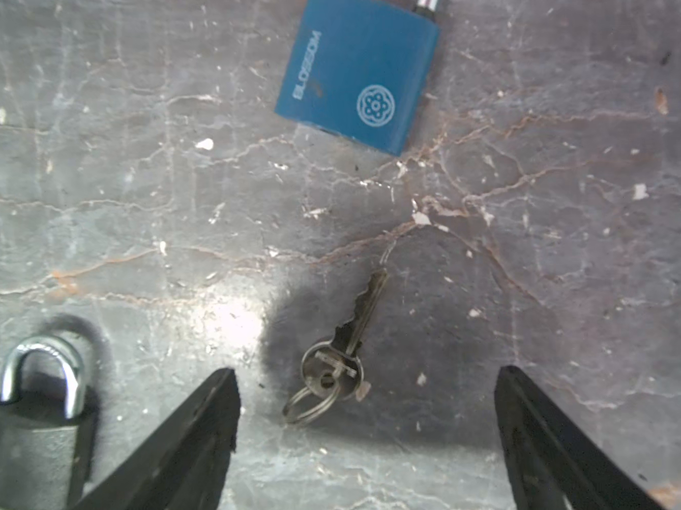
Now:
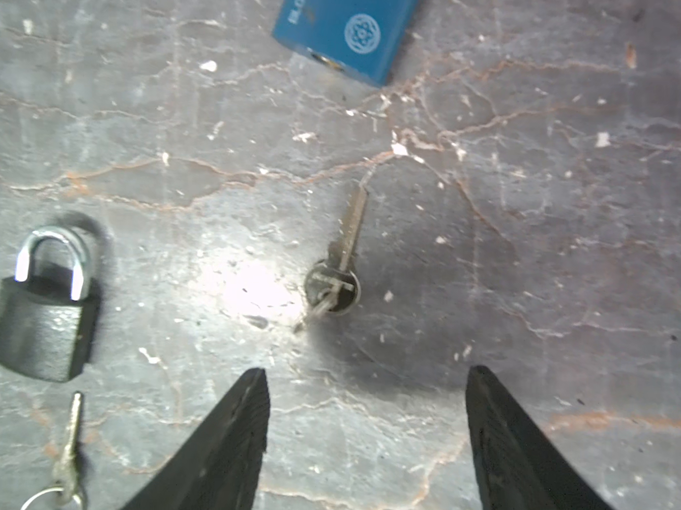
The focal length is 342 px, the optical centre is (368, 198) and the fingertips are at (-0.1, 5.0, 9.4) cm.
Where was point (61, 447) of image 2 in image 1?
out of view
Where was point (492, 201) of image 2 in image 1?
[527, 266]
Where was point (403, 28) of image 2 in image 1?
[418, 93]
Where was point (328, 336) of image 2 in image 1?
[358, 429]
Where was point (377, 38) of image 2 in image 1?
[392, 109]
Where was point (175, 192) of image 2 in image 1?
[176, 283]
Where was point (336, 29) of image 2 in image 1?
[346, 103]
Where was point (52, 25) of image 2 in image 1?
[28, 112]
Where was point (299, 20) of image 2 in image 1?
[304, 95]
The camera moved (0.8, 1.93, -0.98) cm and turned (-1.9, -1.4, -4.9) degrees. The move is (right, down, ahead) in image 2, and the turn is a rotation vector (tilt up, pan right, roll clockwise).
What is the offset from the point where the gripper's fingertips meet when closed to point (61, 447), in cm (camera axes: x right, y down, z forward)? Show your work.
Same point in image 1: out of view, so can't triangulate
Depth by eye ≈ 13.6 cm
Right of the camera ≈ -12.2 cm
Down from the camera ≈ 9.3 cm
Offset = (right, down, depth) - fingertips = (-12.2, 9.3, 13.6) - (-0.1, 5.0, 9.4) = (-12.1, 4.3, 4.2) cm
Is that point where the fingertips would close? no
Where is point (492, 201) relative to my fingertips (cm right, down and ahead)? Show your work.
Same point in image 1: (527, 266)
Lens distortion: small
Corrected for the turn = (527, 266) rotated by (1.9, 1.4, 4.9) degrees = (530, 269)
Shift in y = 269 - 201 = 68 px
Pixels from centre = 269 - 198 = 71 px
Depth = (focal length * move down - pixels from centre * move ahead) / shift = (342 * 1.93 - 71 * (-0.98)) / 68 = (660.06 - (-69.58)) / 68 = 729.64 / 68 = 10.7 cm
Right of the camera = (x - centre x) * depth / focal length = (492 - 368) * 10.7 / 342 = 3.9 cm
Down from the camera = (y - centre y) * depth / focal length = (201 - 198) * 10.7 / 342 = 0.1 cm
Offset = (right, down, depth) - fingertips = (3.9, 0.1, 10.7) - (-0.1, 5.0, 9.4) = (4.0, -4.9, 1.3) cm
Is that point where the fingertips would close? no
